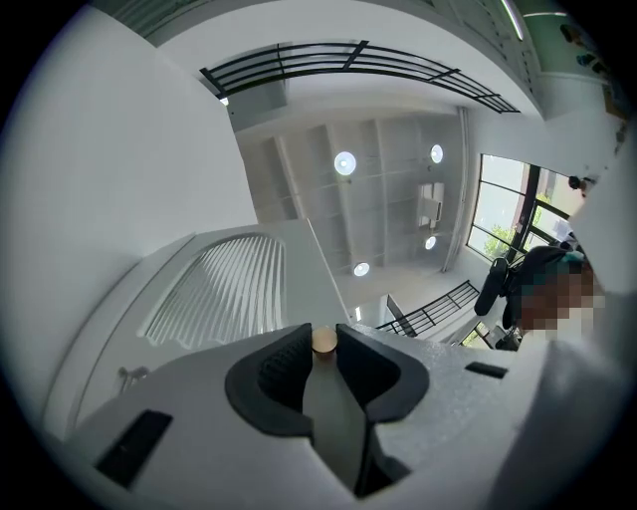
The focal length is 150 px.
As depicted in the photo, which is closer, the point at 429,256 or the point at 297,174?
the point at 297,174

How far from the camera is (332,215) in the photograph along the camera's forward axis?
4.39 meters

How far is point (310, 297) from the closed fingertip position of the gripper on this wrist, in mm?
47

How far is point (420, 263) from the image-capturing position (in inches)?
221.73

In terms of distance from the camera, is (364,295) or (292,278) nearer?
(292,278)

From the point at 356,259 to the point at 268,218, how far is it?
3252 millimetres

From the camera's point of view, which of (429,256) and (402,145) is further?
(429,256)

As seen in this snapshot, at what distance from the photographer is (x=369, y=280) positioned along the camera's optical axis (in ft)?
18.39

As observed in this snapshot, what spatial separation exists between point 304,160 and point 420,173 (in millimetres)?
3583

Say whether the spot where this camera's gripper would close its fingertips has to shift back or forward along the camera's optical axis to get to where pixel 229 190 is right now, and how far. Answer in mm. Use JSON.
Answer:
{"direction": "forward", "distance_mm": 974}

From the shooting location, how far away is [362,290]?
5.57 metres

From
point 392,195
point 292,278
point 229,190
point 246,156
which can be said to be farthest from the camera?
point 392,195

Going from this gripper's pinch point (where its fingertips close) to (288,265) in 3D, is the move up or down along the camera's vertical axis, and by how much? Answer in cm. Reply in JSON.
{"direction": "up", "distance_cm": 3.7}

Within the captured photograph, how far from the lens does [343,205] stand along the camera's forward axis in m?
4.22

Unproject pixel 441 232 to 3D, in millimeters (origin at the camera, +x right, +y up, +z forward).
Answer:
(4457, 723, 4663)

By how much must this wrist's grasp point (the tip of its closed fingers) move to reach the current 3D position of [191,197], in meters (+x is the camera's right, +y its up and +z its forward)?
(-0.660, 0.328, 0.485)

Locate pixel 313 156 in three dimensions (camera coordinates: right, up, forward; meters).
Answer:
(-0.203, 2.471, 3.509)

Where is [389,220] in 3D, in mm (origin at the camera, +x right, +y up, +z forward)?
(2267, 1040, 4646)

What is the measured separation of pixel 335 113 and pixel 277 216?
308.1 centimetres

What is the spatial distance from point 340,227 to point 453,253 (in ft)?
14.31

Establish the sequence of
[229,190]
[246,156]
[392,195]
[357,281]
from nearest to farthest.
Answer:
1. [229,190]
2. [246,156]
3. [392,195]
4. [357,281]

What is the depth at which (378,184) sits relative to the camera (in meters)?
4.04

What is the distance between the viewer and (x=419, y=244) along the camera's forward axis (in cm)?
523.5

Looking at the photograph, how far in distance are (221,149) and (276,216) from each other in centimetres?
317.8

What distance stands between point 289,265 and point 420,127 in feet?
18.30

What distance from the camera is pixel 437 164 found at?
3.73 metres

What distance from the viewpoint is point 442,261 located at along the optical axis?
5103 mm
